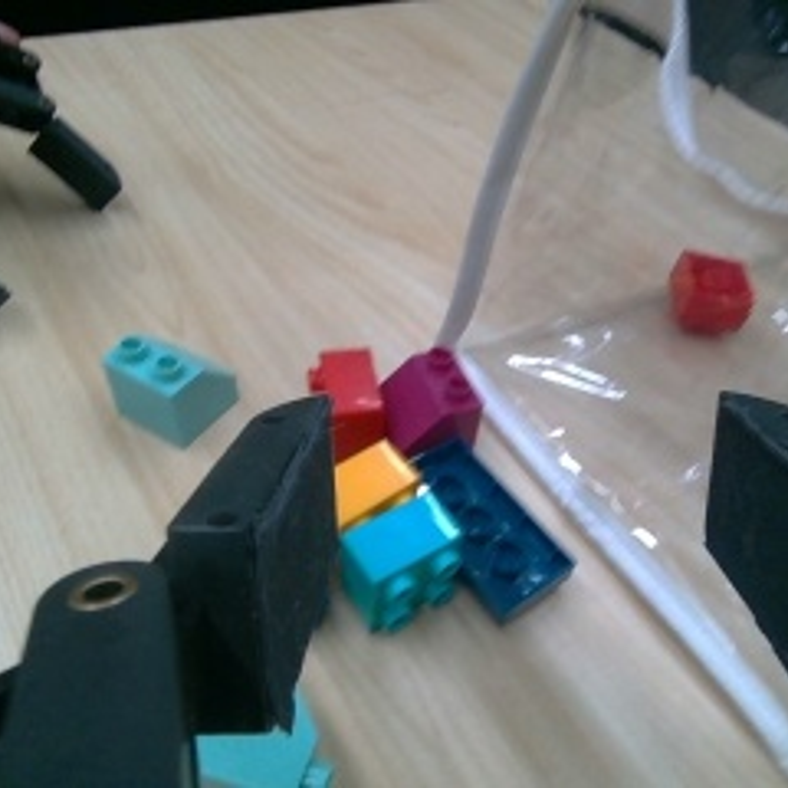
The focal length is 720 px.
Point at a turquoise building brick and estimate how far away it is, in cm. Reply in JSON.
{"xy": [172, 389], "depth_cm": 24.1}
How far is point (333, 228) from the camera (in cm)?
36.8
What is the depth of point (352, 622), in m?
0.223
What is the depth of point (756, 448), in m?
0.088
